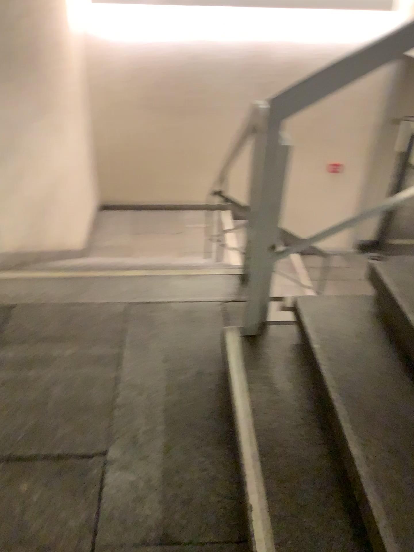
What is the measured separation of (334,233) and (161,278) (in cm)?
112

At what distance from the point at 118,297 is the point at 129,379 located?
58 cm

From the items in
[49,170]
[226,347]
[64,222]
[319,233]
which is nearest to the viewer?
[319,233]

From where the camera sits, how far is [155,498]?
1469 mm

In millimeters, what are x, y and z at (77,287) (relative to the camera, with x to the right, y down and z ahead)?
(-686, 89, 2426)

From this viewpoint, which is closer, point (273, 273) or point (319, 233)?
point (319, 233)

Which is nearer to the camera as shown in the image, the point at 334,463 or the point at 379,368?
the point at 334,463

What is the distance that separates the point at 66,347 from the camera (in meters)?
2.05

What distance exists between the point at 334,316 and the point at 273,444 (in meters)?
0.56

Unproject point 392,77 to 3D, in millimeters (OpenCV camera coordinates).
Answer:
(552, -570, 1347)

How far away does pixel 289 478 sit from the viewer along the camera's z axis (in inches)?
53.7

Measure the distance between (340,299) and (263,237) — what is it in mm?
440

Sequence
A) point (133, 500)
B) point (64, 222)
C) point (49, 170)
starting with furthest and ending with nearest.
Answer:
point (64, 222)
point (49, 170)
point (133, 500)

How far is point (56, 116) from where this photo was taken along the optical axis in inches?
148

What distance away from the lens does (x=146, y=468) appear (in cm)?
156

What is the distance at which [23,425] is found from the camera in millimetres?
1697

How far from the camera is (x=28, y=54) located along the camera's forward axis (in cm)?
318

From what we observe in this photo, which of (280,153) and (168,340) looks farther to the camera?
(168,340)

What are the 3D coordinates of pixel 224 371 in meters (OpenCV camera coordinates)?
(0.08, 0.42, 1.89)

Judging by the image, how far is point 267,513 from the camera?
1283mm

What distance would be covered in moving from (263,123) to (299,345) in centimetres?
89

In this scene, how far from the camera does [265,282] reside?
1864mm

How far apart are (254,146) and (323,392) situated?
835 mm
